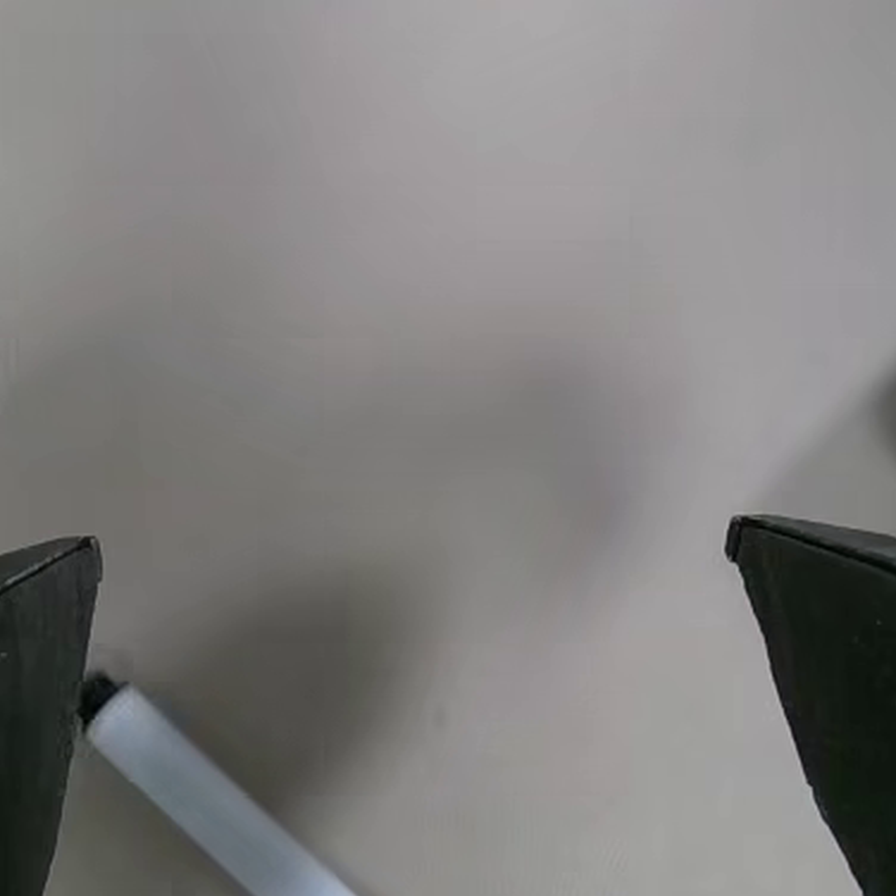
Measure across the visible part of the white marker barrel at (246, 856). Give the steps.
True span ≈ 1.0 cm
Opposite edges: (229, 875), (278, 823)
Apparent span = √((278 - 229)² + (875 - 823)²) = 71 px
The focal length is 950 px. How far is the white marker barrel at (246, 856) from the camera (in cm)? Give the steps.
Distance from the camera = focal length × true span / apparent span = 950 × 1.0 / 71 = 13.4 cm
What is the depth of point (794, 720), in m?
0.09
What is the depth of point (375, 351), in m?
0.15
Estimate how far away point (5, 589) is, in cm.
7.8
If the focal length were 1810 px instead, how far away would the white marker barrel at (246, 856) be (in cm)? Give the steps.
Distance from the camera = focal length × true span / apparent span = 1810 × 1.0 / 71 = 25.5 cm
